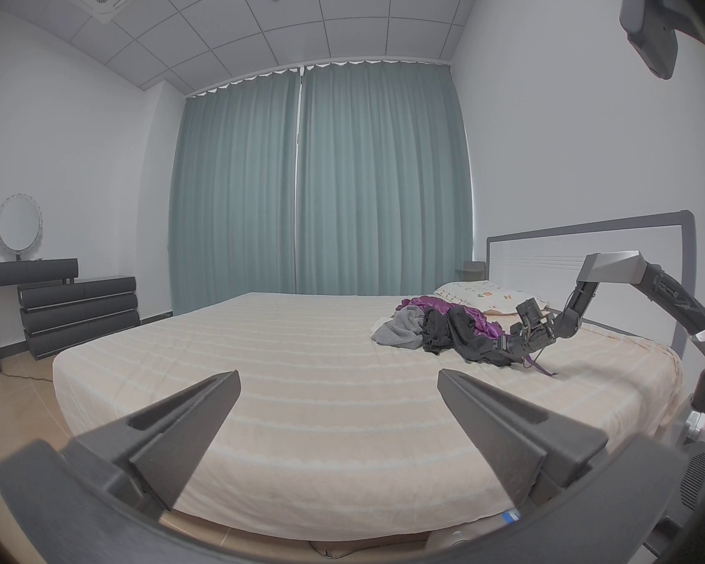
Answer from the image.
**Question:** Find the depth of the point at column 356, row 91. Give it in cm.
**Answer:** around 175.7 cm

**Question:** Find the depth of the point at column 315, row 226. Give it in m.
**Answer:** around 1.948 m

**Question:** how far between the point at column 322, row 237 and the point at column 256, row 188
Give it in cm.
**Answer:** around 85.9 cm

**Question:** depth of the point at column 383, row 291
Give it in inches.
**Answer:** around 78.4 in

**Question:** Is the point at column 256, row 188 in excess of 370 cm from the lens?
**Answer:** no

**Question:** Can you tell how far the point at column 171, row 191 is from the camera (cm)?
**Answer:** around 195.4 cm

